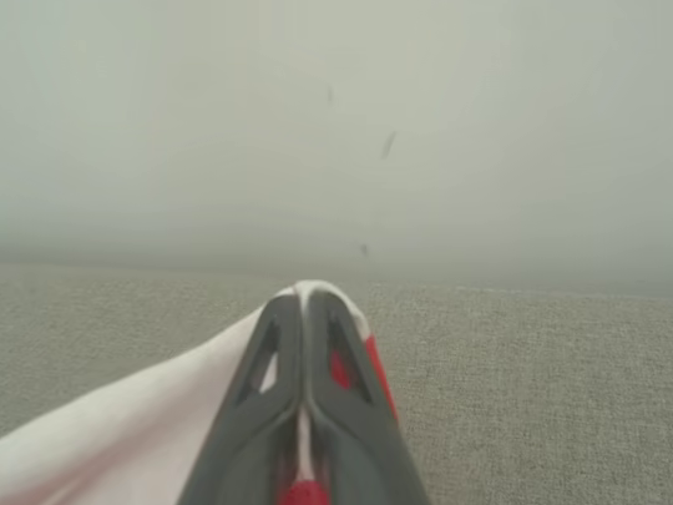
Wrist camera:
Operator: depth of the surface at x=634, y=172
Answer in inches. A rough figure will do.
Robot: 14in
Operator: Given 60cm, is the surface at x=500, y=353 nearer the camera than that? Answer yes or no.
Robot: yes
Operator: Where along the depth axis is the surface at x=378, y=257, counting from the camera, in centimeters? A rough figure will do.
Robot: 45cm
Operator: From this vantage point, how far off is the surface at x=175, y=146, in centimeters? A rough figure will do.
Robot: 44cm
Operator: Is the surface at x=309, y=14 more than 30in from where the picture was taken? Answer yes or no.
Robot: no
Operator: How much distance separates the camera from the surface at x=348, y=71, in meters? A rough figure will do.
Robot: 0.37m
